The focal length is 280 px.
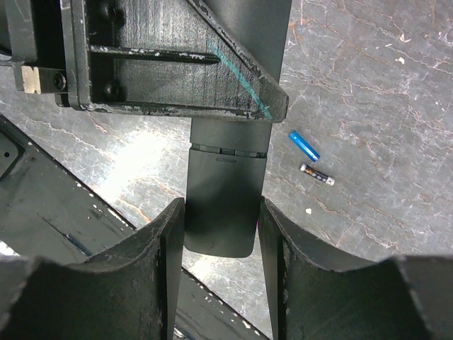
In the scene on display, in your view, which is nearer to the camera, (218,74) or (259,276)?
(218,74)

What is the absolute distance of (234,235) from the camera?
5.69 inches

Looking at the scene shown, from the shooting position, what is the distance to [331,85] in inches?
12.48

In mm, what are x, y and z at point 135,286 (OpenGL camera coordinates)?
(-20, -26, -63)

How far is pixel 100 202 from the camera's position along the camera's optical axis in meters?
0.33

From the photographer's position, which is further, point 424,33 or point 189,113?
point 424,33

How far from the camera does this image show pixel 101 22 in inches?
4.16

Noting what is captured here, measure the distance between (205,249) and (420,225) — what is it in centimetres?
30.3

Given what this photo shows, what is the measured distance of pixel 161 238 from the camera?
9.3 cm

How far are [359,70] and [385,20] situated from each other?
0.06 meters

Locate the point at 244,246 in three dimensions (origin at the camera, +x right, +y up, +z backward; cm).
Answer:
(1.0, -4.0, -14.8)

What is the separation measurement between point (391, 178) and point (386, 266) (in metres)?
0.33

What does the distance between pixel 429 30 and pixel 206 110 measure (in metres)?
0.34

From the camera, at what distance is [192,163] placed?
0.447ft

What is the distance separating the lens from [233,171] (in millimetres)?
134

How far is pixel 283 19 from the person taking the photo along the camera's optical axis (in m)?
0.11
